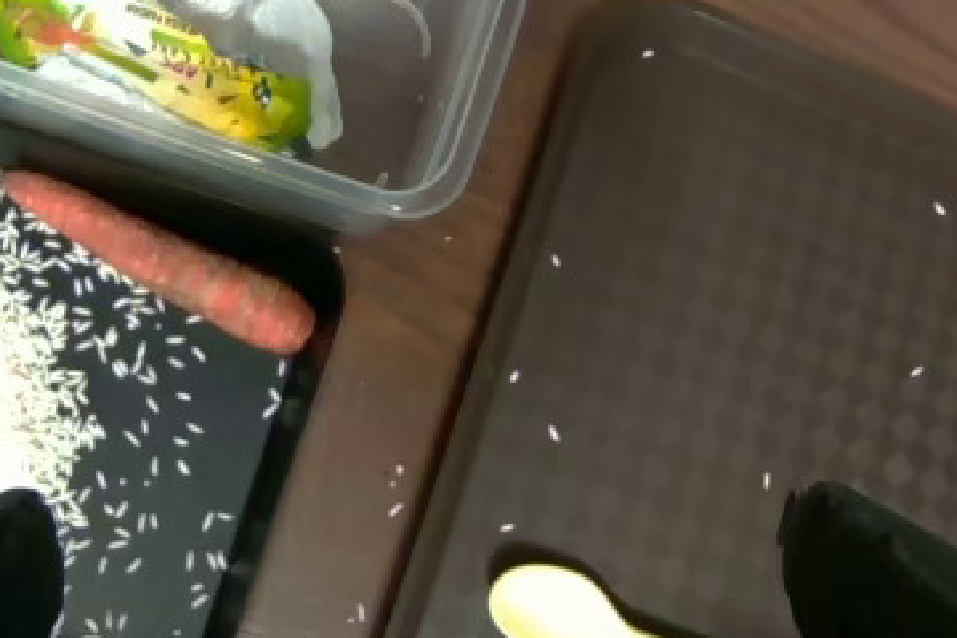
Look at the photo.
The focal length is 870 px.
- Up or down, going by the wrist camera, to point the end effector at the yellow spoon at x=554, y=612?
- down
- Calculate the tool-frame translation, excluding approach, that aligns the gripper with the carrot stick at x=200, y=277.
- left by 7.8 cm / down by 8.3 cm
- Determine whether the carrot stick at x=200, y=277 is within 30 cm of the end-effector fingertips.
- yep
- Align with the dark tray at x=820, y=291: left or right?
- right
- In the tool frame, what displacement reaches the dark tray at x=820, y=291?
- right by 17.9 cm / down by 12.1 cm / forward by 26.0 cm
